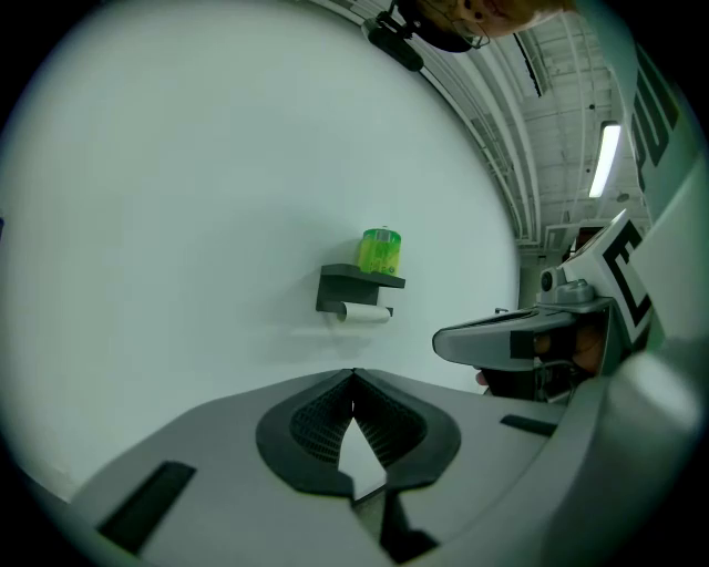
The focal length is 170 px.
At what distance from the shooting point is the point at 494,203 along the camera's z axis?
1.340 m

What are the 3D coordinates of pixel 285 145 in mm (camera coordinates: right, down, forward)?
(-150, -299, 284)

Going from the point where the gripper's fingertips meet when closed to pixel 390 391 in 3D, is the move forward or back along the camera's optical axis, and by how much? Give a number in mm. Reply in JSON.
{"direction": "back", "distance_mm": 38}

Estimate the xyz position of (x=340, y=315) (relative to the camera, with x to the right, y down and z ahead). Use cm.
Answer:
(-2.5, 5.6, 29.6)

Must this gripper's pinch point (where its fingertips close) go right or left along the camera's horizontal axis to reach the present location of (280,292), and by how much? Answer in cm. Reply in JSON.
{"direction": "left", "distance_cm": 14.9}

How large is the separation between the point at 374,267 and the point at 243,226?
26.2 cm

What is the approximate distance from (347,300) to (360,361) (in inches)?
6.66

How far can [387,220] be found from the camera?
1.490 feet

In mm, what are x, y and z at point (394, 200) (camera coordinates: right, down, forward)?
(122, -253, 471)

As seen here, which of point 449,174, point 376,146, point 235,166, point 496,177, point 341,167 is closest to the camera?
point 235,166

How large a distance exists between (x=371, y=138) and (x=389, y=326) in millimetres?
572

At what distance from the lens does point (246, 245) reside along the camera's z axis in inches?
10.38

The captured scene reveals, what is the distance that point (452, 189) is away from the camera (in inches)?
27.95

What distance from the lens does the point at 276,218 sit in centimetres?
29.2

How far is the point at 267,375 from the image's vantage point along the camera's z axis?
28.5 cm

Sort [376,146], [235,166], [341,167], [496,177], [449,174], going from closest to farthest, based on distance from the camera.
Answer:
[235,166]
[341,167]
[376,146]
[449,174]
[496,177]

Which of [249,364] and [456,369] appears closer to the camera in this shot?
[249,364]

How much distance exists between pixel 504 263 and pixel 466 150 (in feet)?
4.129

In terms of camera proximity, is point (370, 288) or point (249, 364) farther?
point (370, 288)

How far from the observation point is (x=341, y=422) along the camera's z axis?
84 mm

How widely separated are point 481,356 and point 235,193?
0.398 metres

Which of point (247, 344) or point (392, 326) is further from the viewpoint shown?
point (392, 326)

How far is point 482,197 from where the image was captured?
3.436 feet

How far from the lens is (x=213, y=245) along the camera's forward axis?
0.231 meters

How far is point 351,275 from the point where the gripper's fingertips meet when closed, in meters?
0.193

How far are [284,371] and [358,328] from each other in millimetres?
197

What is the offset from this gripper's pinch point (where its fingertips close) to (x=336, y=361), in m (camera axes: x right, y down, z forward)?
(-0.052, 0.131, 0.263)
